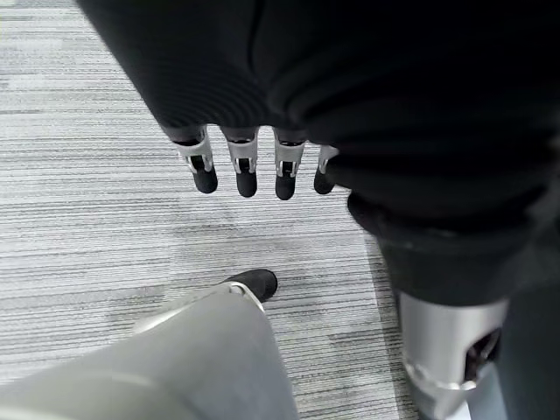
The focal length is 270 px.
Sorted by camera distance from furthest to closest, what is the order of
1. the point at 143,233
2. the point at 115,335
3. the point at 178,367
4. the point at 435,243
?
the point at 143,233 → the point at 115,335 → the point at 178,367 → the point at 435,243

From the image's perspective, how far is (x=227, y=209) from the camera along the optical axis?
60.0 cm

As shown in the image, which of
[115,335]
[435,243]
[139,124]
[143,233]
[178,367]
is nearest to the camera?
[435,243]

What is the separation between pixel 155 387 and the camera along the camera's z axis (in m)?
0.091

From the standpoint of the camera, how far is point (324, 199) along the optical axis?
64.4cm

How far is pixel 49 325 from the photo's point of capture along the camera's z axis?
19.36 inches

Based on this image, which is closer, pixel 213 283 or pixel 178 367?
pixel 178 367

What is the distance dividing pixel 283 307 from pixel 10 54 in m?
0.857

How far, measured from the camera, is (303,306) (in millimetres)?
574

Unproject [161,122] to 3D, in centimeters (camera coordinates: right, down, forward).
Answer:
(-4.1, -3.4, 9.0)

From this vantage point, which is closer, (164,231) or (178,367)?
(178,367)

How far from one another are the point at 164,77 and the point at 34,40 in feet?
2.982

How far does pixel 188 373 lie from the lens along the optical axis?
10.6 cm

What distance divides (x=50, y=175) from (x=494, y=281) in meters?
0.734

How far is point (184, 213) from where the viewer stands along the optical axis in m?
0.583

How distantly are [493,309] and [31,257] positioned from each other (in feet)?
2.299

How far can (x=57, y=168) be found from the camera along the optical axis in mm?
565

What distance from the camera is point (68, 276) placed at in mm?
517

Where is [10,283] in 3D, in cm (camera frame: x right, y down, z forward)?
(-50.5, 10.4, 49.8)

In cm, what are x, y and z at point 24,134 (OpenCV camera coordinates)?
(-55.4, -19.5, 57.3)

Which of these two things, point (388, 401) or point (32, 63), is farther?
point (32, 63)

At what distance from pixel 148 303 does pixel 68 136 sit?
1.314ft

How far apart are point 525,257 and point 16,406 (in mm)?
248
